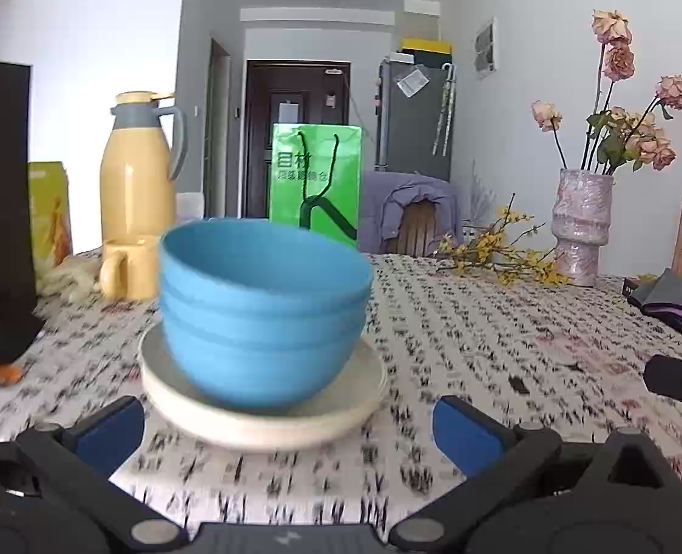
Given 56 in, is the yellow mug @ (x=128, y=267) nearer the camera than that? Return a boolean.
true
What's the distance from my viewpoint to the yellow jug @ (x=138, y=188)? Reply in plain English.
The camera depth at the yellow jug @ (x=138, y=188) is 26.9 in.
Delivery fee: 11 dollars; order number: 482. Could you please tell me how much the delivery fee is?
The delivery fee is 11 dollars.
Which of the flower vase @ (x=580, y=224) or the calligraphy tablecloth @ (x=474, y=327) is the shorter distance from the camera? Reply in plain English.
Weighing the flower vase @ (x=580, y=224) against the calligraphy tablecloth @ (x=474, y=327) for camera distance, the nearer is the calligraphy tablecloth.
Quick check: how far is the green bag @ (x=317, y=176) from the flower vase @ (x=580, y=224)? Reply in plain English.
Between the green bag @ (x=317, y=176) and the flower vase @ (x=580, y=224), the distance is 21.7 in.
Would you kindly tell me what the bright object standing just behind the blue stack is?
It is a green bag with dark handles.
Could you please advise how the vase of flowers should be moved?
Hold the vase upright, gently.
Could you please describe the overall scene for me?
This is an indoor room seen across a table covered with a cloth of dark markings on a pale background. Blue bowls on a pale plate sit in front of the gripper, with a yellow jug and mug, a green bag and a vase of flowers further back. Behind the table are a draped chair, a dark door and a tall grey fridge-like cabinet.
